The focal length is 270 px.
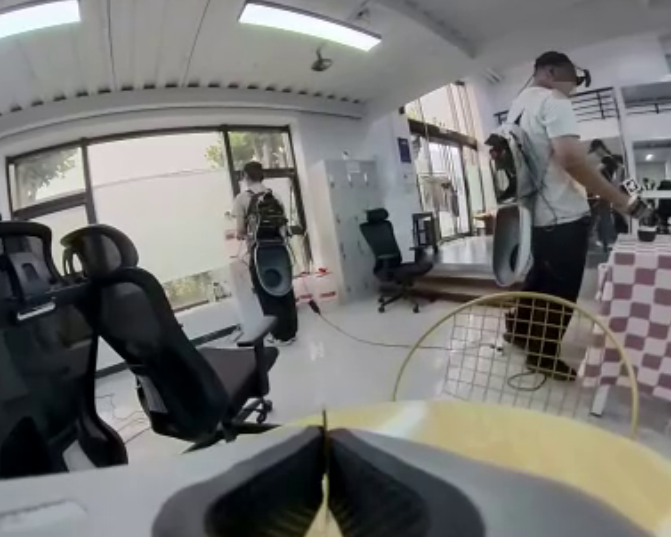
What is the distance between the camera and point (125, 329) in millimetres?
653

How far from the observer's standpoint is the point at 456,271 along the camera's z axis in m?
3.339

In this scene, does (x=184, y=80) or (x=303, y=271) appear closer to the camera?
(x=184, y=80)

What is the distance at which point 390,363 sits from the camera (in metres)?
1.990

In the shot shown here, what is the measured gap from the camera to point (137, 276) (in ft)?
1.983

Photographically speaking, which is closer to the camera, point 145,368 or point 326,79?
point 145,368

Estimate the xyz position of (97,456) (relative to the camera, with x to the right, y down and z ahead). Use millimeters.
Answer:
(-739, 569, 533)

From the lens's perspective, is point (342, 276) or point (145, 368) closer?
point (145, 368)

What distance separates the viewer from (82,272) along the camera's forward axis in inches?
24.35

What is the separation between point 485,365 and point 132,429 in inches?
102.96

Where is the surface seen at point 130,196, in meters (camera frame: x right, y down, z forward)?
(-2.408, -0.911, 2.678)

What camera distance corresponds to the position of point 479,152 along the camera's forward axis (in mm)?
6209

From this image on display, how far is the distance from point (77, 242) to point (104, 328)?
26.6 cm

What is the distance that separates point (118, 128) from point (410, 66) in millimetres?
3696

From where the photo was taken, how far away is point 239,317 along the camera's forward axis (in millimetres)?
2990

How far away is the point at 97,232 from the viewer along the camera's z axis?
0.605 m

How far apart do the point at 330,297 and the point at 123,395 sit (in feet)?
8.634
